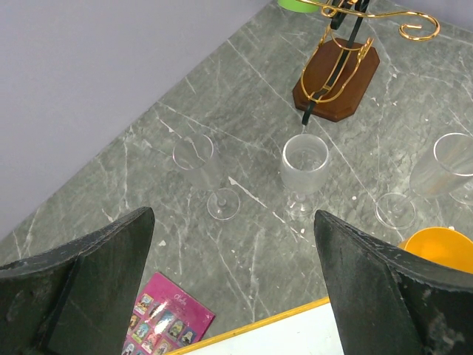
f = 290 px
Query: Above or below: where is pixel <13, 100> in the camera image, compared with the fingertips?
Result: In the camera image, pixel <13, 100> is above the fingertips.
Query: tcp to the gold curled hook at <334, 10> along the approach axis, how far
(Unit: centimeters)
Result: Roughly 34.6 centimeters.
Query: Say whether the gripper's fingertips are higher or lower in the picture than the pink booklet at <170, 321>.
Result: In the picture, the gripper's fingertips appear higher than the pink booklet at <170, 321>.
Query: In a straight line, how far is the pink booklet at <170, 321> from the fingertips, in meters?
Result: The fingertips are 0.413 meters from the pink booklet at <170, 321>.
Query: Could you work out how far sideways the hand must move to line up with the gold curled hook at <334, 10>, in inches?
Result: Just about 5.1 inches to the right.
